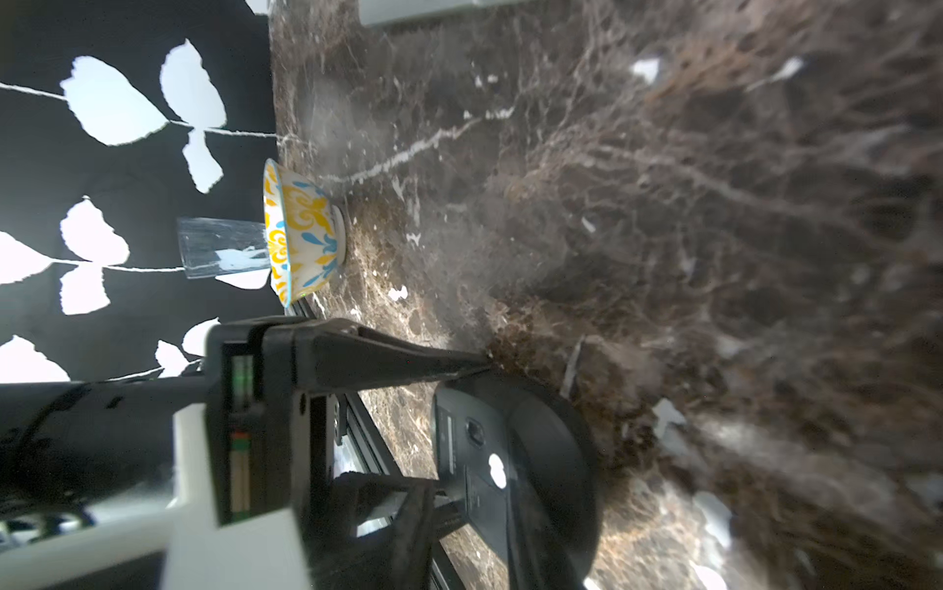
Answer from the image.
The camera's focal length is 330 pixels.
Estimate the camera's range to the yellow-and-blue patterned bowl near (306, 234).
About 26 cm
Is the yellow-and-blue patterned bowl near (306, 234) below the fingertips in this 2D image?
No
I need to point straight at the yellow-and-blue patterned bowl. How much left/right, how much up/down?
Left 13 cm / up 2 cm
